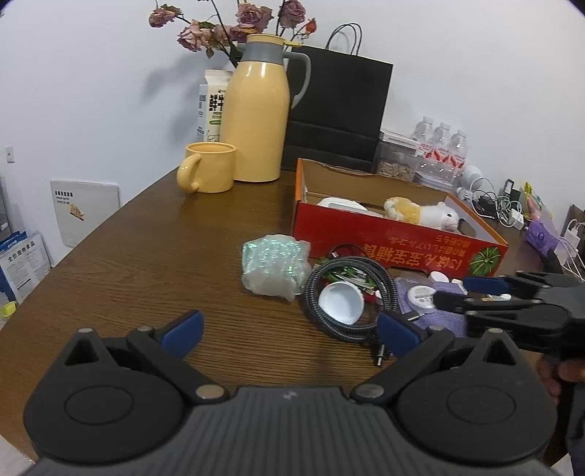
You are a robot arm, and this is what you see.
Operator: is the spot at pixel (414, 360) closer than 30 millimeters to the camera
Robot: no
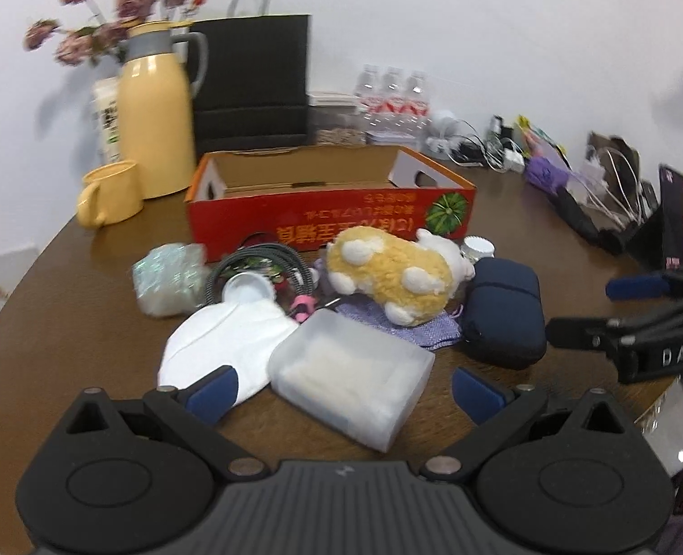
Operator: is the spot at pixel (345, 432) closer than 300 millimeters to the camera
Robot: yes
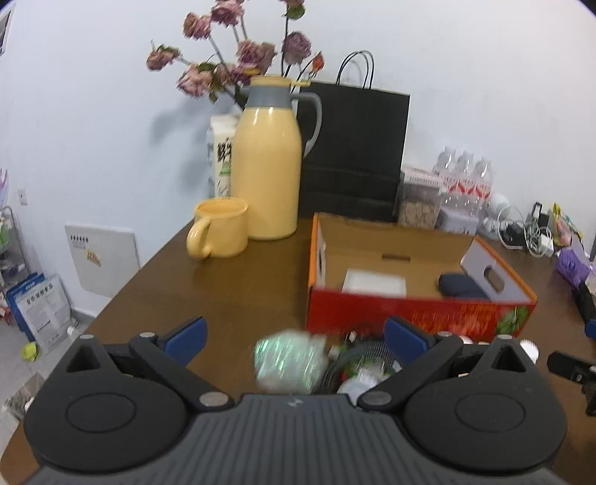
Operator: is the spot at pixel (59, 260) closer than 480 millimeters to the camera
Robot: no
